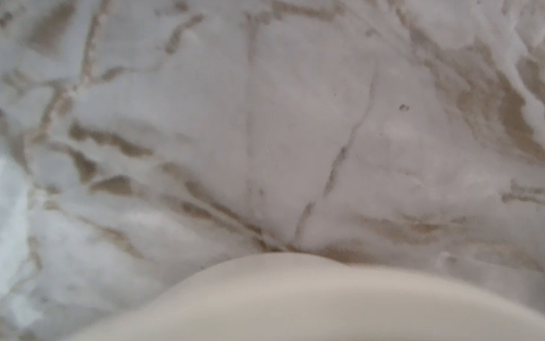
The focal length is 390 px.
**Question:** what depth is the spot at pixel (470, 136) at
Give it in cm.
**Answer:** 9.9

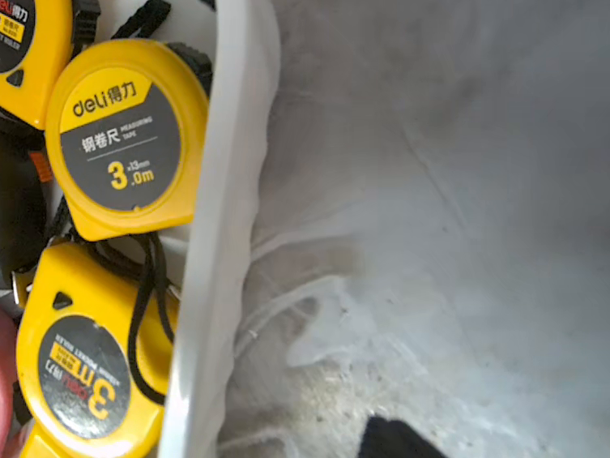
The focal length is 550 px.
**Question:** what depth is the spot at pixel (550, 140) at
Give it in cm.
**Answer:** 15.4

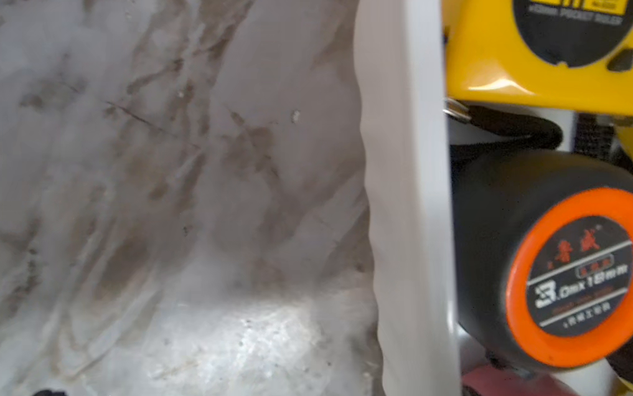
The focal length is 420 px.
**Question:** what depth is the spot at pixel (534, 275) at
Give it in cm.
**Answer:** 11.1

